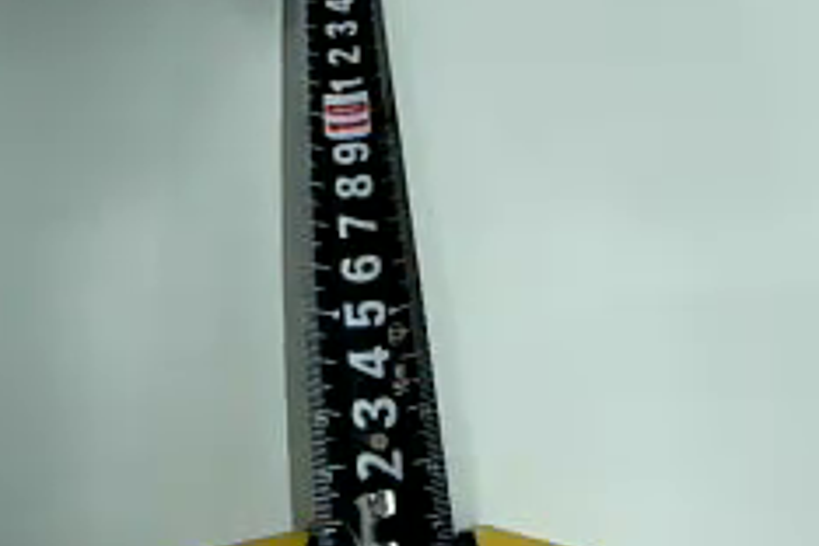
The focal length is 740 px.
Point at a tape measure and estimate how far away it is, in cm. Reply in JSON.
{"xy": [355, 278], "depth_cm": 14.9}
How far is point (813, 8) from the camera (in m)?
0.217
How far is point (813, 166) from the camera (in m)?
0.179
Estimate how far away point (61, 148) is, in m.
0.184
